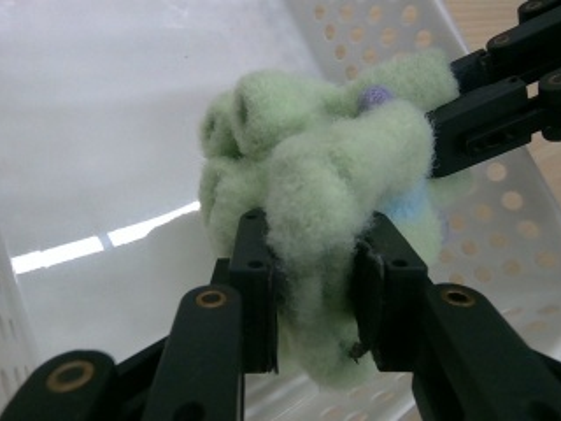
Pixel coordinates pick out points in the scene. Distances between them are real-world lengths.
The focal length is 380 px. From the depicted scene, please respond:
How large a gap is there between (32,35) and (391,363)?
19.8cm

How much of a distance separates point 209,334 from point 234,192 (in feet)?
0.166

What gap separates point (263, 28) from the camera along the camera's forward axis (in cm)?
24.1

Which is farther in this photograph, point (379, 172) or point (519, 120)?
point (519, 120)

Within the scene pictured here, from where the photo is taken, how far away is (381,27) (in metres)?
0.207

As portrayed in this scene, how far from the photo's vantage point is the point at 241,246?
0.275 feet

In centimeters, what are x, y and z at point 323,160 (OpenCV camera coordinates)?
(0.9, -1.1, 8.3)

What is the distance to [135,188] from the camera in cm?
17.0

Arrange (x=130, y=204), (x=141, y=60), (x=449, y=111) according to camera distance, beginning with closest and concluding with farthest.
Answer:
(x=449, y=111) → (x=130, y=204) → (x=141, y=60)

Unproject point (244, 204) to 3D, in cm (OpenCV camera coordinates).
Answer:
(-1.0, -0.2, 10.5)

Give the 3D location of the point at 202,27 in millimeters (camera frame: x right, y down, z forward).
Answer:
(-45, -106, 219)

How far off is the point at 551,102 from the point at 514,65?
38 mm

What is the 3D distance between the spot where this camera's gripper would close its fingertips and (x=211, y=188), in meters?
0.034

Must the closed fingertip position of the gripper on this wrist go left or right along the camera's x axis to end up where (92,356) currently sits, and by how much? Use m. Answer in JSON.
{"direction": "left", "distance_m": 0.039}

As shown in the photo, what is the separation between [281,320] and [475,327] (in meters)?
0.048

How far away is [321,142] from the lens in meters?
0.086

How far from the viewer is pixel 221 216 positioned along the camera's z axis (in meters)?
0.108

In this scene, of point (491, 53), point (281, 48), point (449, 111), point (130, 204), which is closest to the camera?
point (449, 111)

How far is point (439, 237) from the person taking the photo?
0.126m

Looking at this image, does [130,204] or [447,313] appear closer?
[447,313]

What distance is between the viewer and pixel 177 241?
171mm

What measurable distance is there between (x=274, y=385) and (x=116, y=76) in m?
0.163

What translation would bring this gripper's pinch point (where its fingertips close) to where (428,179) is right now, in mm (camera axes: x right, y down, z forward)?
(39, -18, 12)

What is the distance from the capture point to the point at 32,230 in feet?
0.478

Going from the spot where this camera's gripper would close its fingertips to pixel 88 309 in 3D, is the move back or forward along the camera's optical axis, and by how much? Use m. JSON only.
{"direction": "forward", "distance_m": 0.033}

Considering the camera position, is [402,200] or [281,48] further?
[281,48]

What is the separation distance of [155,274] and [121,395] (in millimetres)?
106
